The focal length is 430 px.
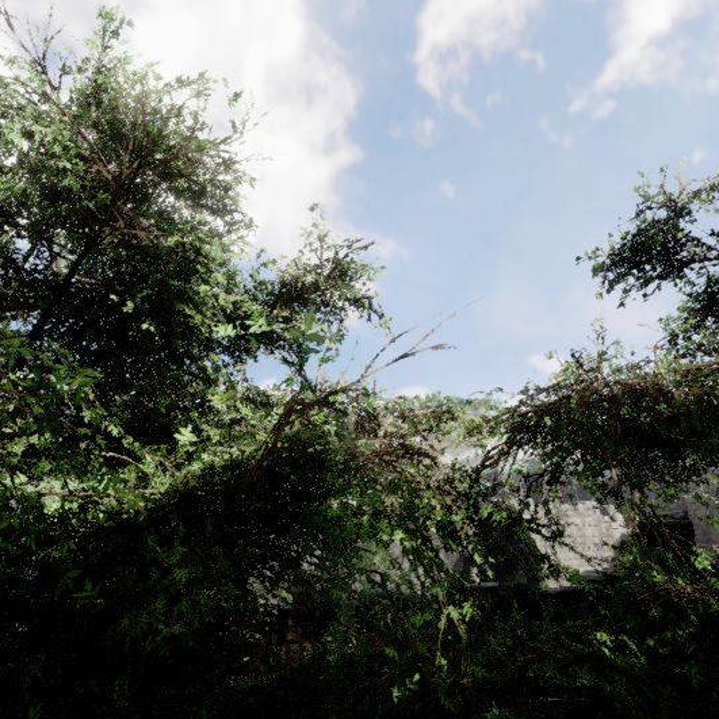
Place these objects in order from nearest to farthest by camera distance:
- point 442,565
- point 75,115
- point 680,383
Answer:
1. point 680,383
2. point 442,565
3. point 75,115

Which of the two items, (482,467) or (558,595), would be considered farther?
(558,595)

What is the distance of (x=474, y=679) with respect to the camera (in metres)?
4.09

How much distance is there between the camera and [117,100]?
3.06 meters

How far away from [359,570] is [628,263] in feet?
19.4

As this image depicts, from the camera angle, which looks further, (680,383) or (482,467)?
(482,467)

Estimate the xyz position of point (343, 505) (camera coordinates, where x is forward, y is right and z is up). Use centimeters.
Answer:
(277, -11, -95)

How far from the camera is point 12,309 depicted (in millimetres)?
4149

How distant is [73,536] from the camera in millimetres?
2181

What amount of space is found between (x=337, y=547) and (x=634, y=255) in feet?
19.0

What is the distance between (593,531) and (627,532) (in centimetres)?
225

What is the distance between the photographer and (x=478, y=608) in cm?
822

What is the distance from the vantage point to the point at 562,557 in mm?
28014

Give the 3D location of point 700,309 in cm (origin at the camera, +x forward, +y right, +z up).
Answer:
(585, 434, 63)

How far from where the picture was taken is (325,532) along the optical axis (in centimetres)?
283

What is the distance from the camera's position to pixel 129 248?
3812 mm

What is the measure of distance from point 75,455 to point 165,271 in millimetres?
3685

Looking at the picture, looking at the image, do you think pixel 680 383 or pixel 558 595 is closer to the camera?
pixel 680 383

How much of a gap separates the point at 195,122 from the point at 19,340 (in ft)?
9.16

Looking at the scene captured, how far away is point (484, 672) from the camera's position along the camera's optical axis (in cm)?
270

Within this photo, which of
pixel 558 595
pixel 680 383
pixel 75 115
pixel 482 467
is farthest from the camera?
pixel 558 595

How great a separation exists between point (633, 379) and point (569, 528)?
99.8 ft

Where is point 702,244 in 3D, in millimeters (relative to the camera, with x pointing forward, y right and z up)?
(5865, 4349, 1460)
